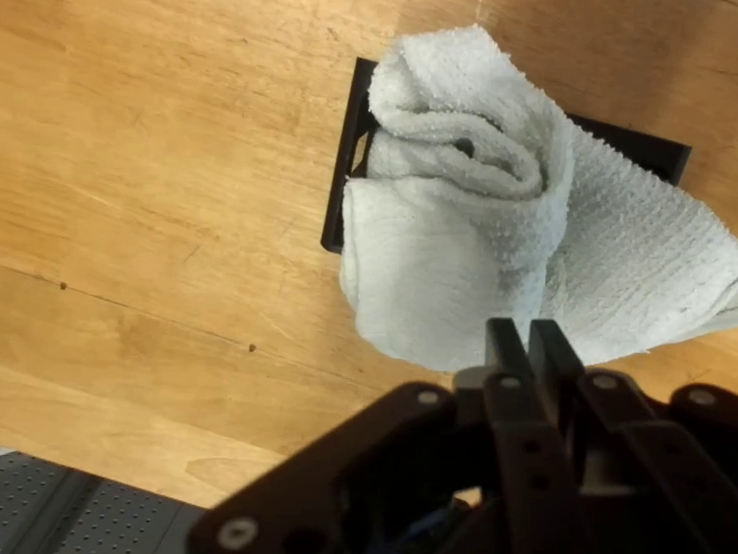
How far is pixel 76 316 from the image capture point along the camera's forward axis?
42.5 cm

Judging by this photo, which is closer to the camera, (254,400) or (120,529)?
(254,400)

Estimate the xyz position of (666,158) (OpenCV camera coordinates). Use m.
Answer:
(0.114, -0.045, 0.215)

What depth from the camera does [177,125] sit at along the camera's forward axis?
1.218ft

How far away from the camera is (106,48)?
361mm

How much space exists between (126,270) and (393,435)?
34.7 cm

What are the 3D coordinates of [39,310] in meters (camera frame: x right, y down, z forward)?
(-0.228, 0.023, 0.427)

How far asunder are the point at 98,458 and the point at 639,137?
0.441 metres

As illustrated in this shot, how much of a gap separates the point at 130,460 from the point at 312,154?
0.915 feet

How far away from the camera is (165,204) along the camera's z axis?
0.389m

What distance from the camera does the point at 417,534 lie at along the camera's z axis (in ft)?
0.376

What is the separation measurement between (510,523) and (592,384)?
0.183 feet

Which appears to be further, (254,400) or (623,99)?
(254,400)

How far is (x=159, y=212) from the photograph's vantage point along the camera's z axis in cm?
39.2

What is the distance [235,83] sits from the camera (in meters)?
0.358

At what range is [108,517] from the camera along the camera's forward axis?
1.113 metres

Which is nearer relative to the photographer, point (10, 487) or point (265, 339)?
point (265, 339)
